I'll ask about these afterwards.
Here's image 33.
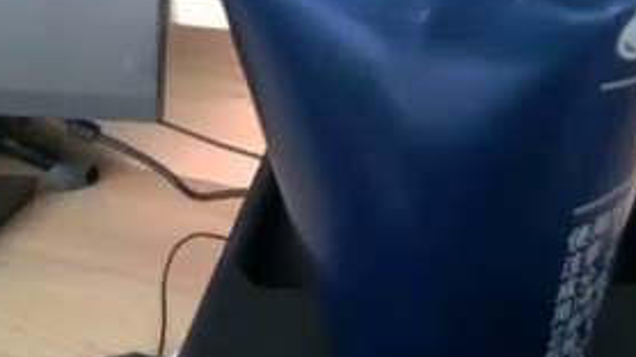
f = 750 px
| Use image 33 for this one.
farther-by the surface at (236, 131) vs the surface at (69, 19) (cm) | 11.1 |
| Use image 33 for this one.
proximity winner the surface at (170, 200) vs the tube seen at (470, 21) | tube seen at (470, 21) |
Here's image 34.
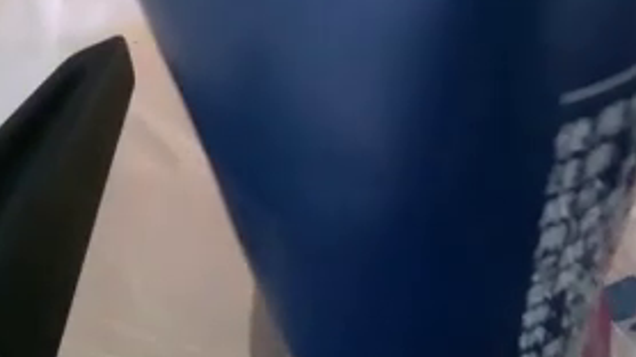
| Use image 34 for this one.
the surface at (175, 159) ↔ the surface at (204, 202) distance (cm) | 1.2 |
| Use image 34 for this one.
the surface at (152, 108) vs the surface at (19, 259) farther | surface at (152, 108) |
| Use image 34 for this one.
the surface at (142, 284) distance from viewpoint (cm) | 15.7 |
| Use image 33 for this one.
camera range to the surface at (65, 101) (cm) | 48.7 |
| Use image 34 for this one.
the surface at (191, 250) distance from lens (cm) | 16.3 |
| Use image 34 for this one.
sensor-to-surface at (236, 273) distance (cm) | 16.4 |
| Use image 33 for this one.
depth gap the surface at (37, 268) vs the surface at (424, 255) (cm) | 45.9 |
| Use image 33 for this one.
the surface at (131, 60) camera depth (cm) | 47.8 |
